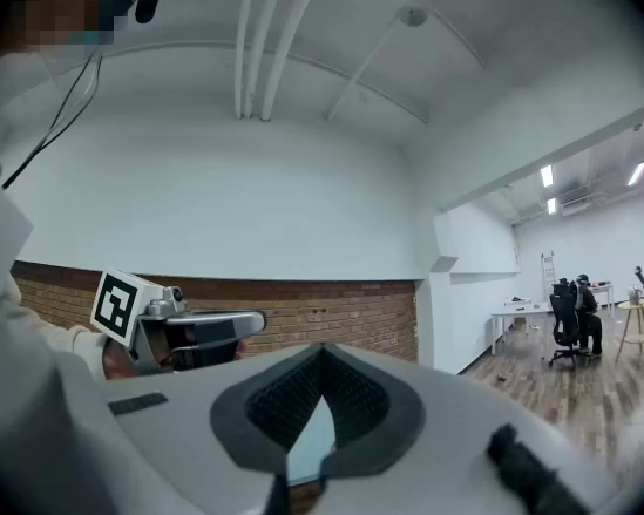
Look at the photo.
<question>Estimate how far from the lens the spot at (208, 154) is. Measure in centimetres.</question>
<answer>Somewhere near 109.3 cm.</answer>
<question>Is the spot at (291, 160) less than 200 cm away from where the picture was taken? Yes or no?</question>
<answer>Yes</answer>
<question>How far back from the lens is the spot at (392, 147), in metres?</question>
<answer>Estimated at 1.923 m.</answer>
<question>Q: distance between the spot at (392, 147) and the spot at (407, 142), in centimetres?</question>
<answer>Around 24.2 cm, point to point.</answer>
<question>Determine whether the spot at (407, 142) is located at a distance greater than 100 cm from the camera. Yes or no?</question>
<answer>Yes</answer>
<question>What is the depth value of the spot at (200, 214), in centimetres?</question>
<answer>The spot at (200, 214) sits about 101.4 cm away.</answer>
